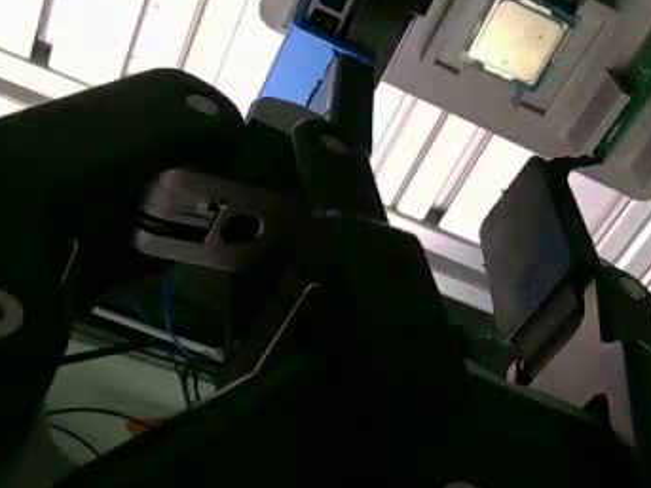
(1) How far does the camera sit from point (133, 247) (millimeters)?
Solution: 103 millimeters
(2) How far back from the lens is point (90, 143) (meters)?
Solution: 0.091 meters
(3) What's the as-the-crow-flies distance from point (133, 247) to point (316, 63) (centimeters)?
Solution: 8.2 centimeters
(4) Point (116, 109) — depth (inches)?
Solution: 3.9 inches
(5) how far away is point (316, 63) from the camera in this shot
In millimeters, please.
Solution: 170 millimeters
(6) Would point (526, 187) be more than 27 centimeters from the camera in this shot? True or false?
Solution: false
